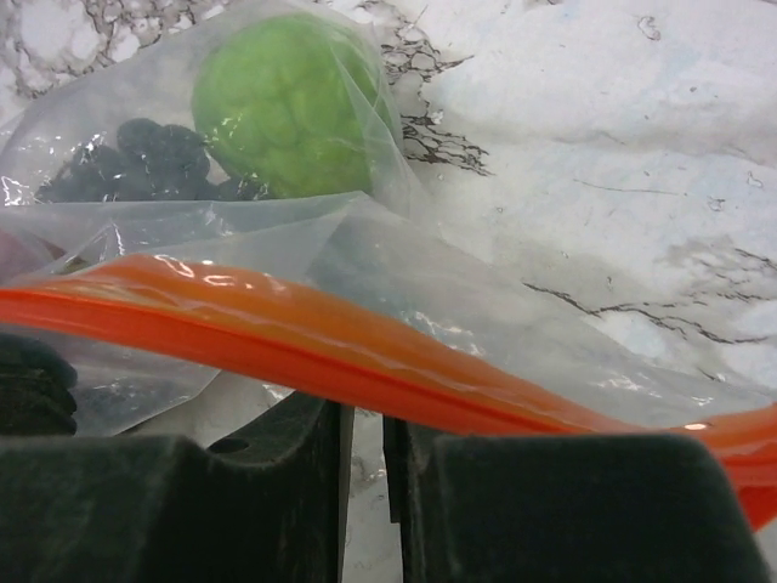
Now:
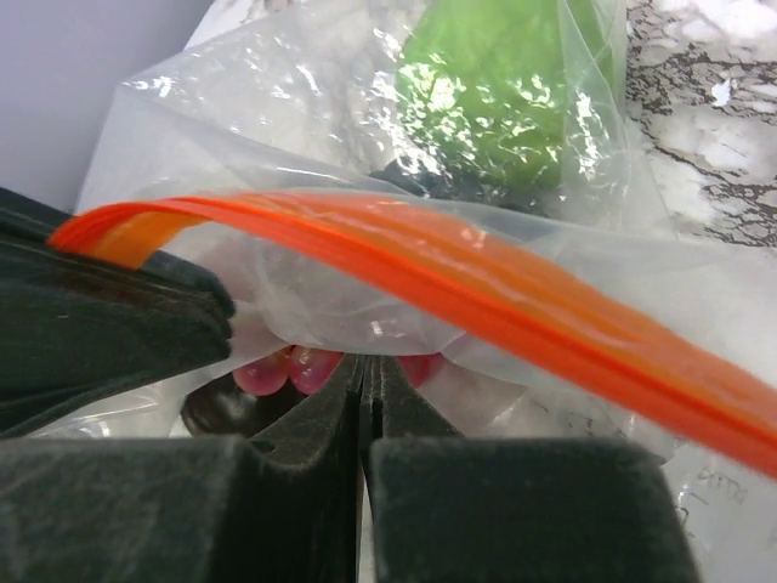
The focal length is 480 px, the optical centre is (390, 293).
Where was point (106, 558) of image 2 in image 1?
on the gripper
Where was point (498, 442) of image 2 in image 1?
on the gripper
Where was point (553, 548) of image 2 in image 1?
on the gripper
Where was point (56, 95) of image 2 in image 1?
out of view
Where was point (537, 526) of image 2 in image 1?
on the gripper
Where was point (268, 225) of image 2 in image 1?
moved
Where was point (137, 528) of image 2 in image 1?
on the gripper
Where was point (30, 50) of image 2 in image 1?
out of view
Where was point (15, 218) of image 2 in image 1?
moved
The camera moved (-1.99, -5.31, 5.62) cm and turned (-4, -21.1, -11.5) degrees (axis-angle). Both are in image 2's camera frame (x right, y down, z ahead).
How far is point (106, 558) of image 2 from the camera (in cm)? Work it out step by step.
Match in image 1: it moves with the camera, so can't triangulate
Estimated depth ≈ 2.9 cm
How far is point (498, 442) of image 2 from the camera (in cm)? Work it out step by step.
Match in image 1: it moves with the camera, so can't triangulate
Estimated depth ≈ 3.4 cm
